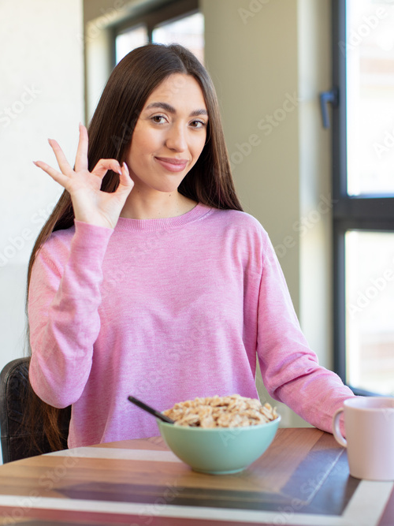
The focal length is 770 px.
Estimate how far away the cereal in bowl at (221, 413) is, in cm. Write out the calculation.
Opposite edges: (167, 416), (275, 408)
Real span across the view: about 14.5 cm
Apparent span = sqrt((275 - 167)^2 + (416 - 408)^2) = 108 px
Depth = focal length * real span / apparent span = 770 * 14.5 / 108 = 103.4 cm
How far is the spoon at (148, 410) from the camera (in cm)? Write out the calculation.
Opposite edges: (127, 397), (173, 423)
Real span across the view: about 7.2 cm
Apparent span = sqrt((173 - 127)^2 + (423 - 397)^2) = 53 px
Depth = focal length * real span / apparent span = 770 * 7.2 / 53 = 104.6 cm
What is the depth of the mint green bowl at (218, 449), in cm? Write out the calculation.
Opposite edges: (158, 426), (278, 426)
Real span across the view: about 15.5 cm
Apparent span = 278 - 158 = 120 px
Depth = focal length * real span / apparent span = 770 * 15.5 / 120 = 99.5 cm
